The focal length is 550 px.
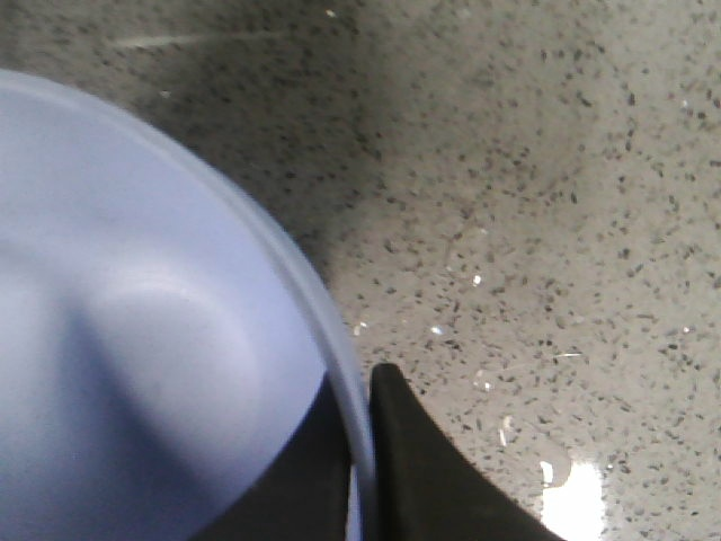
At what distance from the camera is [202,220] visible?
131 mm

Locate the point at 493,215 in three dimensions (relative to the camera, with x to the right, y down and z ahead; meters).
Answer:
(0.040, -0.013, 0.172)

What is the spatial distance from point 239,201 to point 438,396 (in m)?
0.093

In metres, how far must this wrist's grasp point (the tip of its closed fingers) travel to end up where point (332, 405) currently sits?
0.023

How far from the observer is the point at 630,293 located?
0.169 m

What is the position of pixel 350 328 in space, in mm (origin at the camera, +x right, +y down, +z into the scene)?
(-5, 23, 179)

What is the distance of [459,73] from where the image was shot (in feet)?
0.561

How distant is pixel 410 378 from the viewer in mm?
178

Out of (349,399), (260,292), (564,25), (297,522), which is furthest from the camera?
(564,25)

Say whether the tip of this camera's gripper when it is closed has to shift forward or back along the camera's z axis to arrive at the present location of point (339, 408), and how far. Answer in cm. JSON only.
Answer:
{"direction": "back", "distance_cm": 2.3}

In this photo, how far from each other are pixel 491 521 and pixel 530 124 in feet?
0.434

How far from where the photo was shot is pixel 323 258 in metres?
0.178

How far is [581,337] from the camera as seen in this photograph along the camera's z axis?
0.171 m

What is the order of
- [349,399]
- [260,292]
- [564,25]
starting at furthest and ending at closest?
[564,25] > [260,292] > [349,399]

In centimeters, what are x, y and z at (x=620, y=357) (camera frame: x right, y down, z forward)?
(7.8, 3.0, 17.1)

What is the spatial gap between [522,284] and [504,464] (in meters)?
0.058

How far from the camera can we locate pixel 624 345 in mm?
170

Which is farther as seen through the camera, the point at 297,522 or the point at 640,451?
the point at 640,451

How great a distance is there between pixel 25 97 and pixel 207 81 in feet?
0.248

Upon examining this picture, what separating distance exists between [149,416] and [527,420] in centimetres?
11.3

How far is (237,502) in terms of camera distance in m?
0.070

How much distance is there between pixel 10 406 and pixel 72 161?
0.233 feet

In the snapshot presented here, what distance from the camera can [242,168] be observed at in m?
0.177

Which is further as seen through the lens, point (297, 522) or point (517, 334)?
point (517, 334)

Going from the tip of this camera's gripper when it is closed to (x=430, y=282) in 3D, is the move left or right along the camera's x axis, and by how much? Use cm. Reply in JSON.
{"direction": "right", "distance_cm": 2.0}

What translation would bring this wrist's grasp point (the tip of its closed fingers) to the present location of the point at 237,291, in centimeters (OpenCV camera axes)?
(-3.4, -2.3, 2.5)
